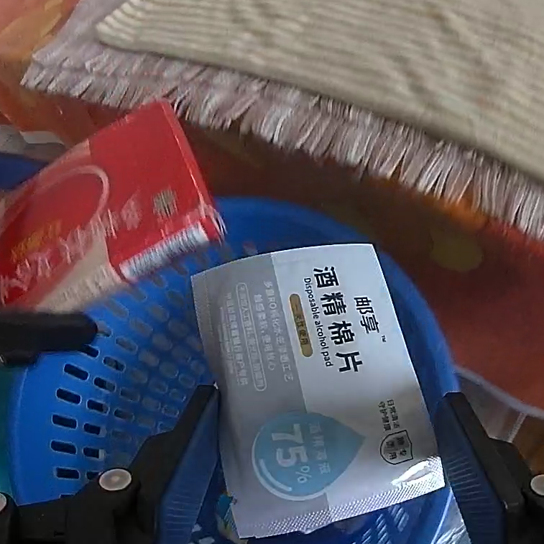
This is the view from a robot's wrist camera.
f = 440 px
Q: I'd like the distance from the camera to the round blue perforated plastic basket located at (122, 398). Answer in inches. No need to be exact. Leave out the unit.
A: 12
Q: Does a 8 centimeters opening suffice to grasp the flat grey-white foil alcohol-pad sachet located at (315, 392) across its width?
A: yes
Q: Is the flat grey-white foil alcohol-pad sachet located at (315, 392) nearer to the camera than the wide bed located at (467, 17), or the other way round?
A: flat grey-white foil alcohol-pad sachet
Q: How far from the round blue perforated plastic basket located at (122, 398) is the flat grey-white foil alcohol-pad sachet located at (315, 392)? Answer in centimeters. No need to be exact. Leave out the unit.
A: 26
